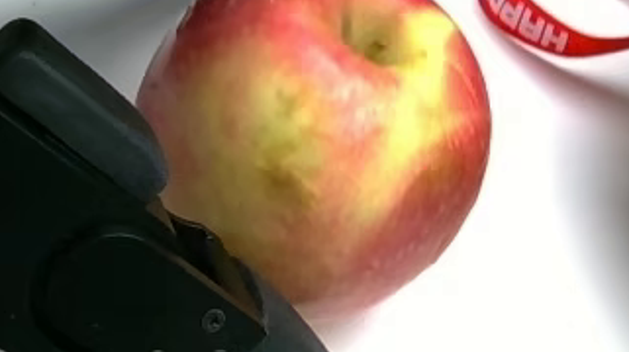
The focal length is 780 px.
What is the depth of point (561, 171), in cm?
21.3
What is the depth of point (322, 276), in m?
0.122
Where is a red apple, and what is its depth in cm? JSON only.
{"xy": [312, 100], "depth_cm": 11.9}
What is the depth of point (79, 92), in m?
0.085
